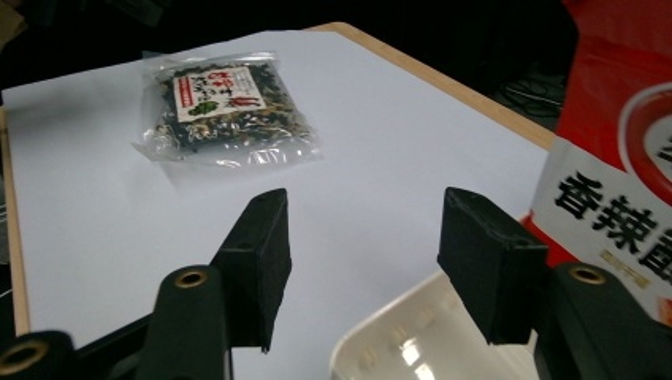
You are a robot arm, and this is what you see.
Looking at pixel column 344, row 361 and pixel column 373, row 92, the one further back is pixel column 373, row 92.
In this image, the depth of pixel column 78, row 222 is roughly 30.9 cm.
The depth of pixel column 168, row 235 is 30.2 cm.
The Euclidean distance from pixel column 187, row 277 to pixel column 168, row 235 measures 26.5 cm.
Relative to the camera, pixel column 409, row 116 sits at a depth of 44.4 cm.
